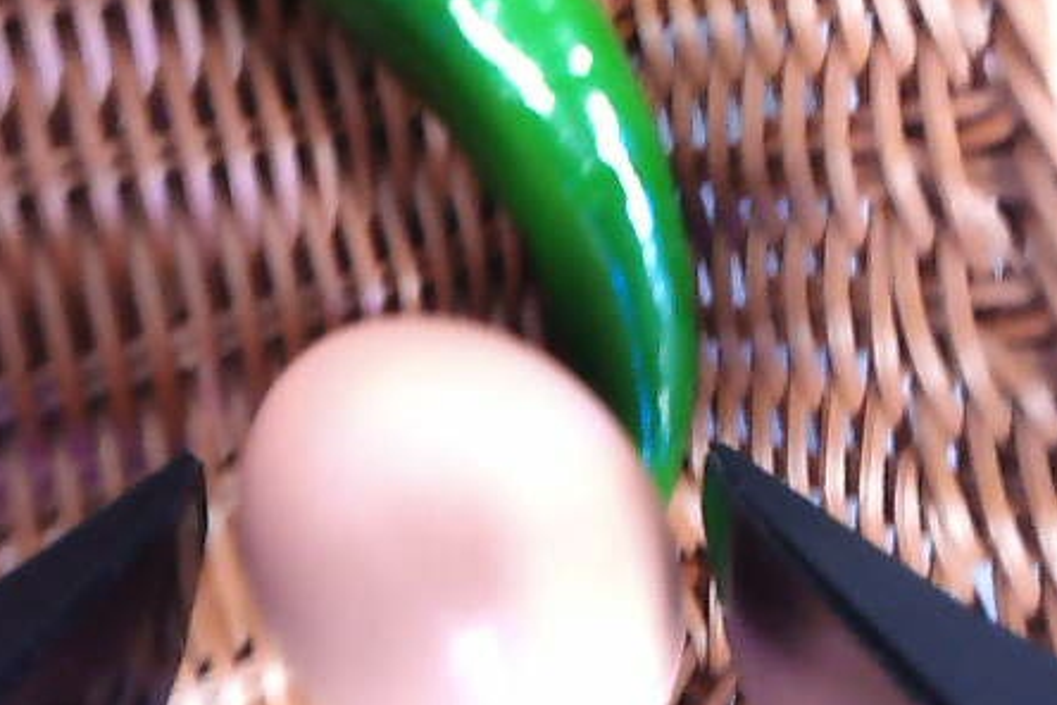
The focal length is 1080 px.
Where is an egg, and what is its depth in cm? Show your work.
Pixel: (458, 546)
Opposite edges: (244, 553), (674, 553)
Apparent size = 674 - 244 = 430 px
Physical size ~ 4.5 cm
Depth = focal length * physical size / apparent size = 1080 * 4.5 / 430 = 11.3 cm
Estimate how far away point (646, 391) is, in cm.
12.9
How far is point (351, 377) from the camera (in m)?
0.11
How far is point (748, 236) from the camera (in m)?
0.14
